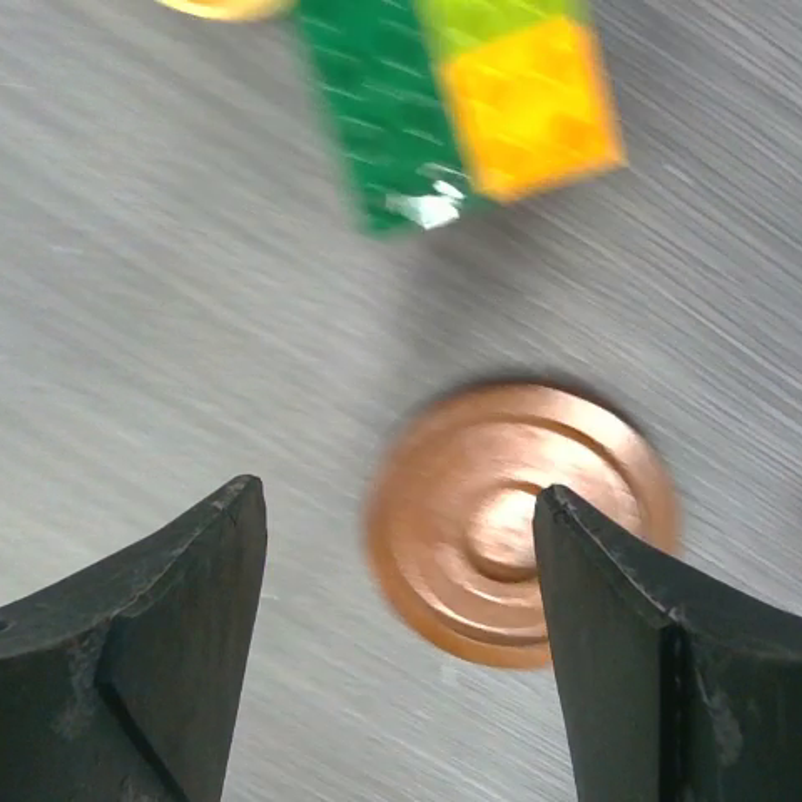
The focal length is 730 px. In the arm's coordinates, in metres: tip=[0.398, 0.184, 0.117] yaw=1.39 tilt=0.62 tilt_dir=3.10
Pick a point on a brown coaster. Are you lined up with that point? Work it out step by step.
Brown coaster: pixel (512, 438)
Where the gripper would land if lowered straight down: (432, 384)
Offset right in the picture ≈ 0.028 m
Offset up in the picture ≈ -0.017 m
Picture right, in the arm's axes = (cos(yaw), sin(yaw)) = (cos(1.39), sin(1.39)) = (0.180, 0.984)
Picture up, in the arm's axes = (-sin(yaw), cos(yaw)) = (-0.984, 0.180)
Move = offset right · picture right + offset up · picture up = 0.028 · (0.180, 0.984) + (-0.017) · (-0.984, 0.180) = (0.022, 0.024) m
Goal = tip + move = (0.398, 0.184) + (0.022, 0.024) = (0.420, 0.208) m
Length of the move = √(0.022² + 0.024²) = 0.033 m
Lined up (within 0.02 m)? 0.033 ≥ 0.02, so no
